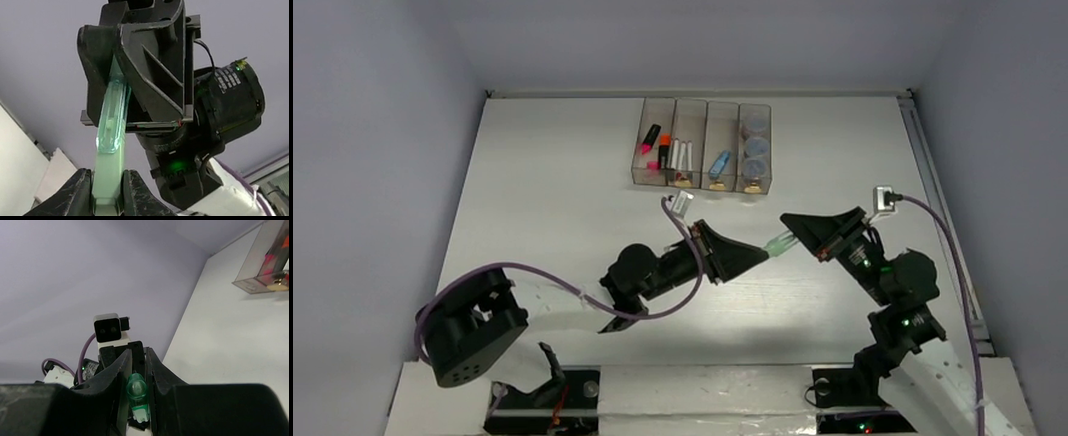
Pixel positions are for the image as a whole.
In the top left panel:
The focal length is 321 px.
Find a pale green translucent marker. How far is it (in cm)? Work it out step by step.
Pixel: (111, 131)
Opposite edges: (96, 138), (124, 139)
Apparent size = √((124 - 96)² + (139 - 138)²) = 28 px
Physical size ≈ 1.3 cm
Depth = focal length × physical size / apparent size = 321 × 1.3 / 28 = 14.9 cm
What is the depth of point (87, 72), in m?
0.16
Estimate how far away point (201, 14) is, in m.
0.59
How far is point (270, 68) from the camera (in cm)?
62.5
